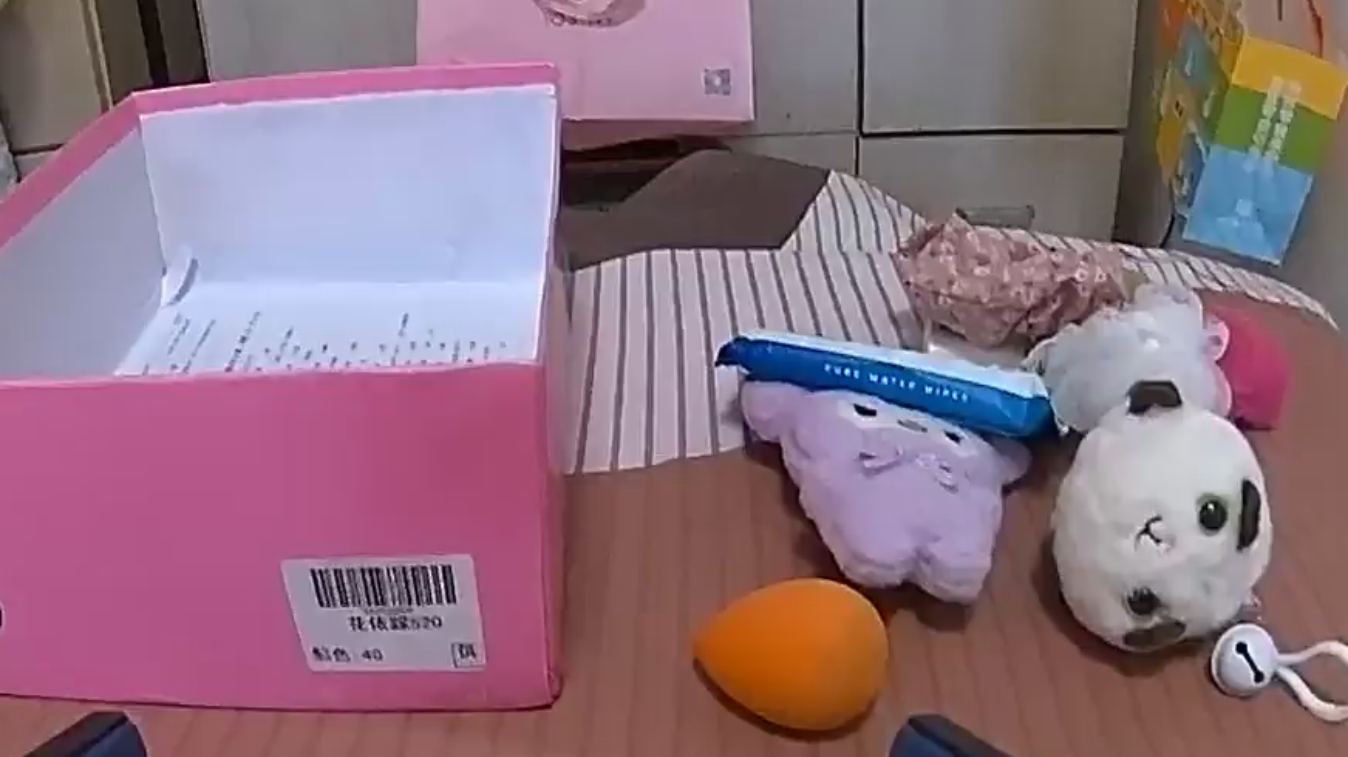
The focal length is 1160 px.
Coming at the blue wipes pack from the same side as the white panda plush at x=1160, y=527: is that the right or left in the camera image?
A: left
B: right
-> B
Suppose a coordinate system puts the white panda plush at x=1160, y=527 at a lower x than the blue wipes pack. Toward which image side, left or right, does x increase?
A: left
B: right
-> A
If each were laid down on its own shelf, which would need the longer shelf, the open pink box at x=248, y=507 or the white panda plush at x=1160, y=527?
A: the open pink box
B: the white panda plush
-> A
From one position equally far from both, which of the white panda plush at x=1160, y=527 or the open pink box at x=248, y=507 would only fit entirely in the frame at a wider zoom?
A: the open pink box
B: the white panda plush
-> A
